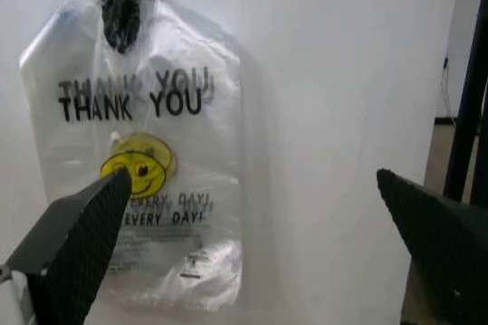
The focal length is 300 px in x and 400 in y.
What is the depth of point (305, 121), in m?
0.50
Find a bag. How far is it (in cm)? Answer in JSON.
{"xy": [153, 110], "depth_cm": 45.2}
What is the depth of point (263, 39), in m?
0.47
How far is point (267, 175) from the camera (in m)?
0.52
